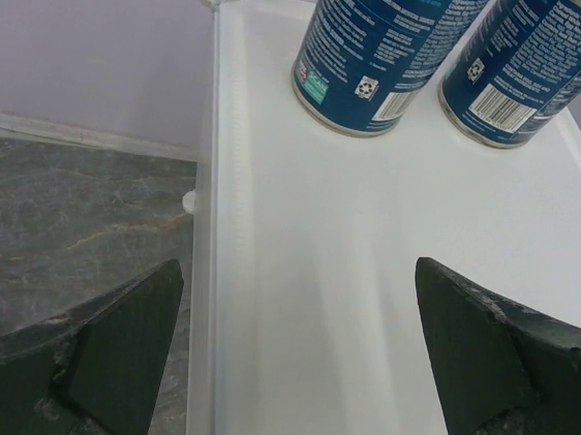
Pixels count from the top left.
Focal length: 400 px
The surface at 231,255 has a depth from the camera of 19.5 cm.
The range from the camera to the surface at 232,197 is 21.1 cm.
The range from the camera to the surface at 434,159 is 27.7 cm.
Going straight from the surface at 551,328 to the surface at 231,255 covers 14.1 cm.
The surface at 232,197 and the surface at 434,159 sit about 14.9 cm from each other.
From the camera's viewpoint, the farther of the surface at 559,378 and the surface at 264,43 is the surface at 264,43.
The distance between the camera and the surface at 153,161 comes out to 57.5 cm.
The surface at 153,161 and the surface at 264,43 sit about 34.2 cm from each other.
